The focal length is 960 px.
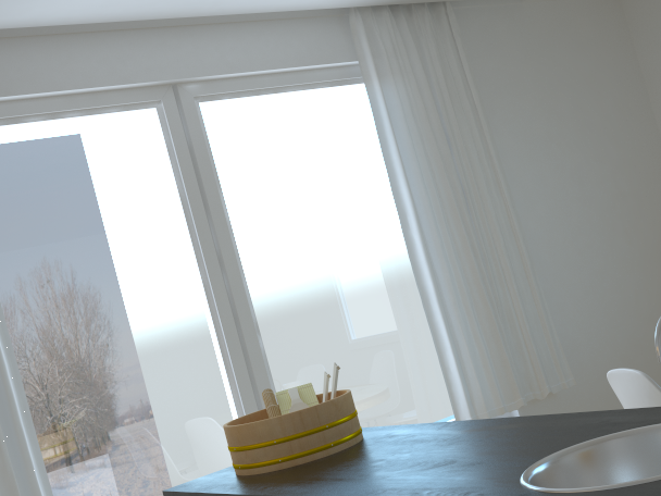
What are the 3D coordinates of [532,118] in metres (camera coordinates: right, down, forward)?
(1.11, -0.72, 5.30)

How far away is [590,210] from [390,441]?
3246mm

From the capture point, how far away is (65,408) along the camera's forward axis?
3.76 meters

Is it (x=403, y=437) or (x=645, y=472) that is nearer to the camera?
(x=645, y=472)

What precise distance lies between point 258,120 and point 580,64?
2155 millimetres

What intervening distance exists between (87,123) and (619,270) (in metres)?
3.06

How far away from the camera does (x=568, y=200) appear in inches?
210

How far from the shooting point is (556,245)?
17.1 ft

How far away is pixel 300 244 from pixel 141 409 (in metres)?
1.07

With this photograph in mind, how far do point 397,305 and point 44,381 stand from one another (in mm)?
1742

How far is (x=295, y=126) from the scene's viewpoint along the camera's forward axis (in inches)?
181

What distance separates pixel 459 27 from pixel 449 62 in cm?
21

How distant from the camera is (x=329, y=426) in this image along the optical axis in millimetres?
2575

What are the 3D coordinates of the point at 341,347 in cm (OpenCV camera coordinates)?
(5, 46, 448)

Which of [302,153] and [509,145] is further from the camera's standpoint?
[509,145]

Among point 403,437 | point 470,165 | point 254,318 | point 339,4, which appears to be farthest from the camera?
point 470,165

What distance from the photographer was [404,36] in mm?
4858

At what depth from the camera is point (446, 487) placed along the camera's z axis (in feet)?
5.83

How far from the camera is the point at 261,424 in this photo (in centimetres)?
255

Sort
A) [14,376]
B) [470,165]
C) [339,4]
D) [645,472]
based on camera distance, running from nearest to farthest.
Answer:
[645,472], [14,376], [339,4], [470,165]

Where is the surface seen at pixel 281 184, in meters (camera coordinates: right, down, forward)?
(-0.23, -0.30, 4.48)

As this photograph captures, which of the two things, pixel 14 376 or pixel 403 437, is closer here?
pixel 403 437

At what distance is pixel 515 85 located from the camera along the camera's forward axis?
528cm
